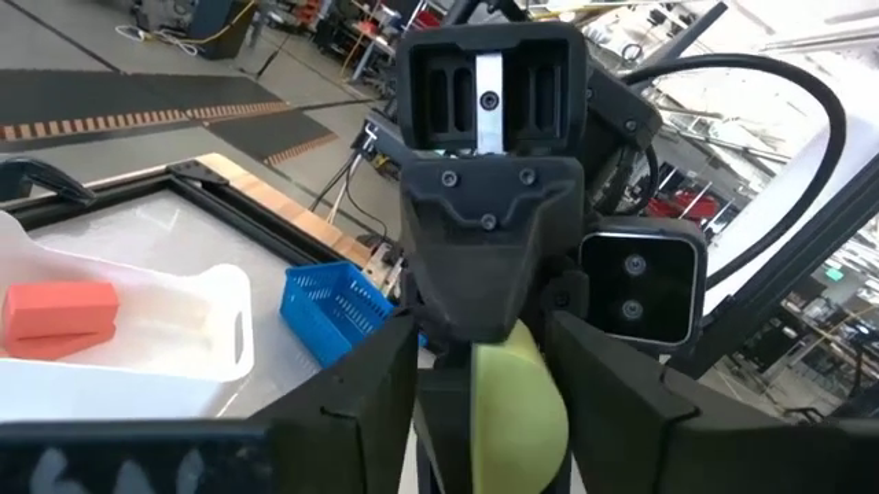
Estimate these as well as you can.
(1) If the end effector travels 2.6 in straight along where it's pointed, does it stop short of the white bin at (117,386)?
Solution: Yes
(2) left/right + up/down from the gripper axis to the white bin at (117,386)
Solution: Left: 8.8 in / down: 4.9 in
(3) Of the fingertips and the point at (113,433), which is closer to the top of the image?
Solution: The fingertips
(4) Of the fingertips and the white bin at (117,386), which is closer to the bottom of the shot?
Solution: The white bin at (117,386)
